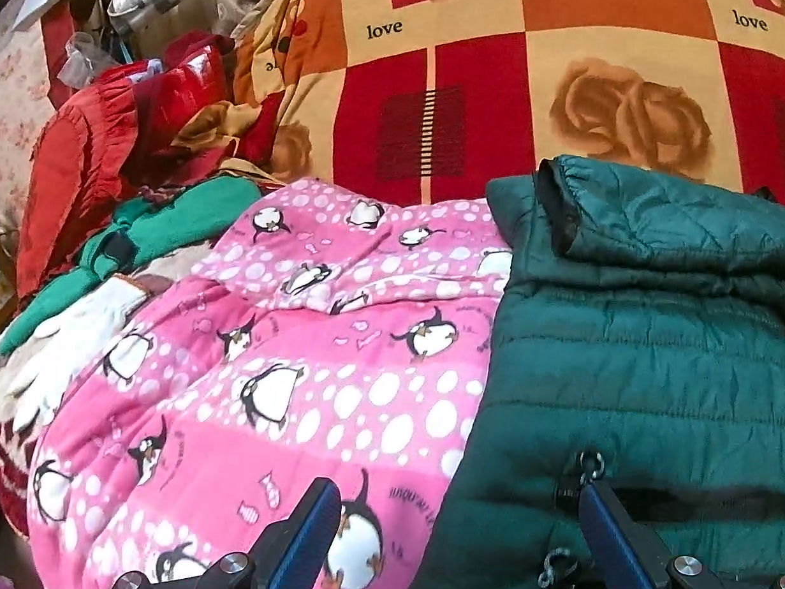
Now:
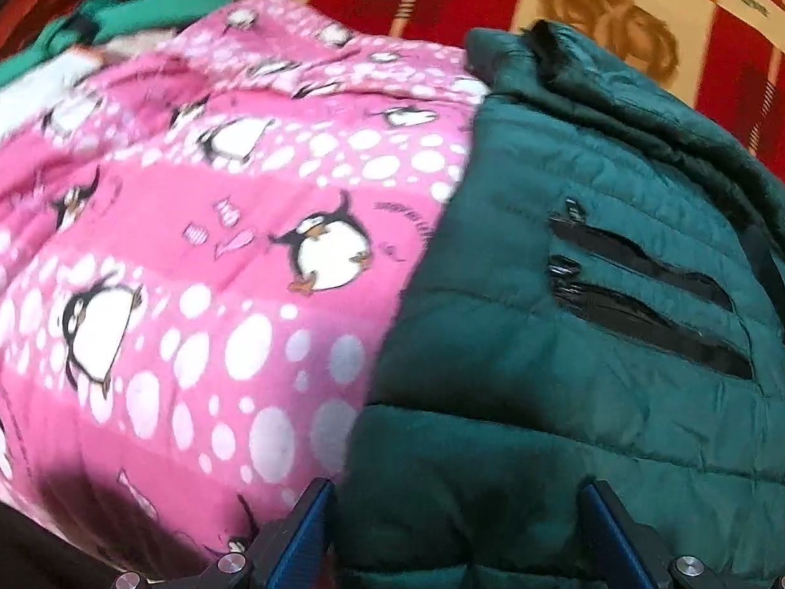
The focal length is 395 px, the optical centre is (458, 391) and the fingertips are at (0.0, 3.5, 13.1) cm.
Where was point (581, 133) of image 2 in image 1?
[610, 314]
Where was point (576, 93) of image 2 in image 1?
[595, 258]
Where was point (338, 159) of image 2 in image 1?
[359, 423]
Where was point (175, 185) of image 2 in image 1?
[227, 452]
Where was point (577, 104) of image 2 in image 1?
[602, 268]
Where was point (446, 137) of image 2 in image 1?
[462, 372]
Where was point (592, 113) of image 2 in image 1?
[621, 274]
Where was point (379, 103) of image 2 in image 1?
[405, 317]
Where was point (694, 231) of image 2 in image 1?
[750, 411]
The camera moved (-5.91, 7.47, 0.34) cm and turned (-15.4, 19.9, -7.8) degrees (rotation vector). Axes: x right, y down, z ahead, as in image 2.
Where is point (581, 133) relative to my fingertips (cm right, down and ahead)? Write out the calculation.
Match in image 1: (610, 314)
Lens distortion: too large to triangulate
Depth by eye ≈ 21.2 cm
Right of the camera ≈ 8.1 cm
Down from the camera ≈ -17.1 cm
From the fingertips = (right, down, depth) - fingertips = (8.1, -17.1, 21.2) - (0.0, 3.5, 13.1) = (8.1, -20.6, 8.1) cm
Between the fingers? no
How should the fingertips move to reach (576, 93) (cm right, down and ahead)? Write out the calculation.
Match in image 1: (595, 258)
Lens distortion: too large to triangulate
Depth by eye ≈ 20.8 cm
Right of the camera ≈ 8.2 cm
Down from the camera ≈ -20.7 cm
From the fingertips = (right, down, depth) - fingertips = (8.2, -20.7, 20.8) - (0.0, 3.5, 13.1) = (8.2, -24.2, 7.7) cm
Between the fingers? no
